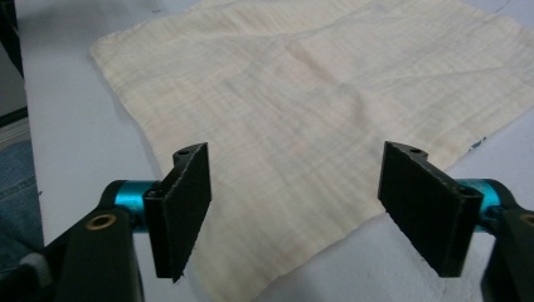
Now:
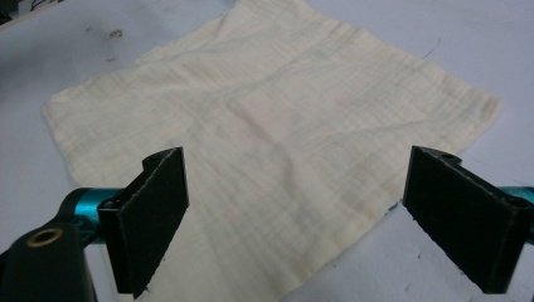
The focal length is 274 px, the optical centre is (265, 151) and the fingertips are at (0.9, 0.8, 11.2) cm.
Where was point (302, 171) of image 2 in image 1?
[374, 108]
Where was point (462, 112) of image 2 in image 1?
out of view
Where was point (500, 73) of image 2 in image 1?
out of view
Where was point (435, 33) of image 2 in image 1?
out of view
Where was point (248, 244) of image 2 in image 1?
[320, 173]
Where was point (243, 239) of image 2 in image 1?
[314, 168]
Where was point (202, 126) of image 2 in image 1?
[259, 67]
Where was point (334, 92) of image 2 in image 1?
[398, 41]
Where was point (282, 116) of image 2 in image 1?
[345, 61]
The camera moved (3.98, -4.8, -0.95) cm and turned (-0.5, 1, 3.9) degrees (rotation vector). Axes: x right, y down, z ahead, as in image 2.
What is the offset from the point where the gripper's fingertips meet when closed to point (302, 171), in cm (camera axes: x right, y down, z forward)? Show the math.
In image 1: (374, 108)
Lens distortion: small
Corrected for the turn = (374, 108) rotated by (0.5, -1, -3.9) degrees = (365, 99)
Parallax in y = 99 - 171 = -72 px
Pixels from centre = 99 - 151 = -52 px
Depth = (focal length * move down - pixels from centre * move ahead) / parallax = (274 * (-4.8) - (-52) * (-0.95)) / (-72) = (-1315.2 - 49.4) / (-72) = -1364.6 / (-72) = 19.0 cm
Right of the camera = (x - centre x) * depth / focal length = (302 - 265) * 19.0 / 274 = 2.6 cm
Down from the camera = (y - centre y) * depth / focal length = (171 - 151) * 19.0 / 274 = 1.4 cm
From the fingertips = (right, down, depth) - fingertips = (2.6, 1.4, 19.0) - (0.9, 0.8, 11.2) = (1.7, 0.6, 7.8) cm
Between the fingers? no
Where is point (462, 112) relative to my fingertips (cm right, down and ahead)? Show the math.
In image 1: out of view, so can't triangulate
Estimated depth ~ 19.9 cm
Right of the camera = (x - centre x) * depth / focal length = (462 - 265) * 19.9 / 274 = 14.3 cm
Down from the camera = (y - centre y) * depth / focal length = (112 - 151) * 19.9 / 274 = -2.8 cm
From the fingertips = (right, down, depth) - fingertips = (14.3, -2.8, 19.9) - (0.9, 0.8, 11.2) = (13.4, -3.6, 8.7) cm
Between the fingers? no
